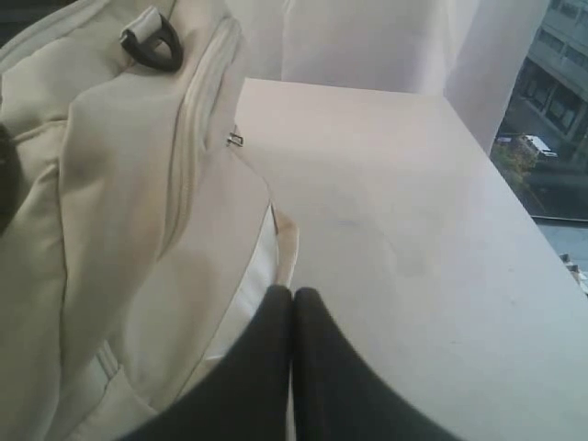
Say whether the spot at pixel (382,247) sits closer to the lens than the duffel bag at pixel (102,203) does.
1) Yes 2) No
2)
